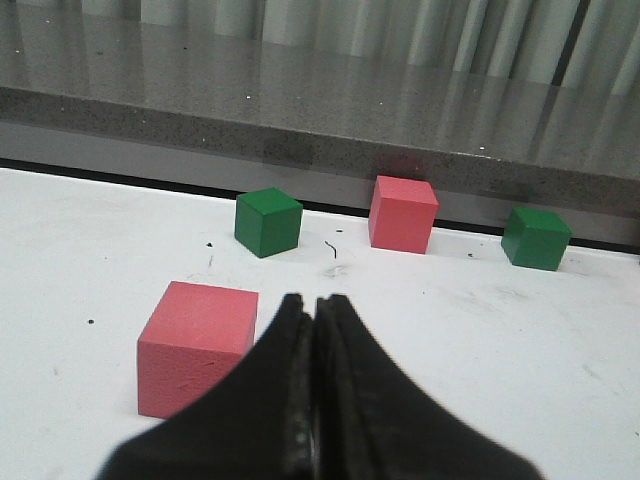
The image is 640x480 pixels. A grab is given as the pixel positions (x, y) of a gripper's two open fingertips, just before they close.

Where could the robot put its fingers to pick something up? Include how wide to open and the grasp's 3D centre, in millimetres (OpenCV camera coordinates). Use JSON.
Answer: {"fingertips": [[134, 344], [269, 361]], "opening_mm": 86, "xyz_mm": [-75, 85, 312]}

